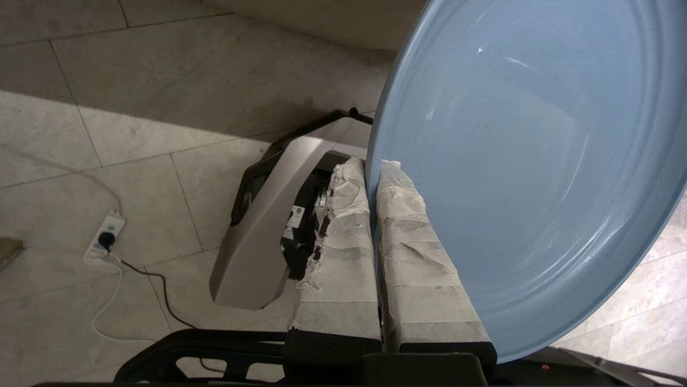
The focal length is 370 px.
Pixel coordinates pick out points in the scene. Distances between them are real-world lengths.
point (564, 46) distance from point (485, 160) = 5.4 centimetres
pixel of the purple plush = Not found
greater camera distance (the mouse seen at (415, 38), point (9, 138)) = No mouse in view
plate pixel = (529, 156)
